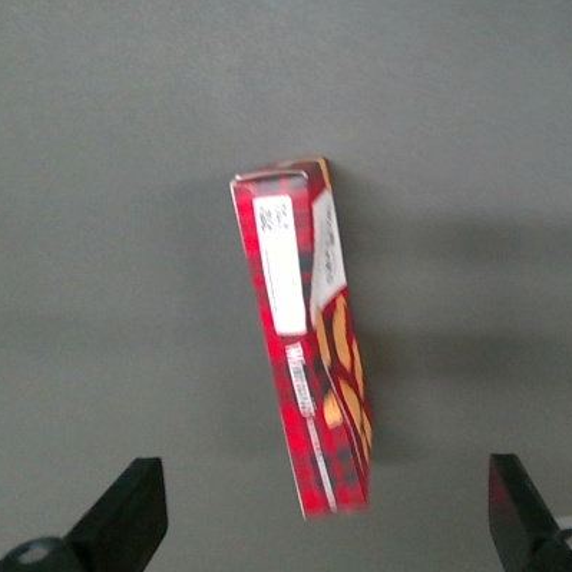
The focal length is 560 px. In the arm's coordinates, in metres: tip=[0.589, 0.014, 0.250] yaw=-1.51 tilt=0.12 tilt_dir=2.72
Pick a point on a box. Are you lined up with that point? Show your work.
Box: pixel (310, 330)
Spot straight below the gripper: (363, 262)
Error right in the picture ≈ -0.024 m
Error up in the picture ≈ -0.015 m
Picture right, in the arm's axes = (cos(yaw), sin(yaw)) = (cos(-1.51), sin(-1.51)) = (0.061, -0.998)
Picture up, in the arm's axes = (-sin(yaw), cos(yaw)) = (0.998, 0.061)
Move = error right × picture right + error up × picture up = -0.024 × (0.061, -0.998) + (-0.015) × (0.998, 0.061) = (-0.016, 0.023) m
New position = tip + move = (0.589, 0.014) + (-0.016, 0.023) = (0.573, 0.037) m
Length of the move = √((-0.016)² + 0.023²) = 0.028 m
Lined up (within 0.02 m)? 0.028 ≥ 0.02, so no
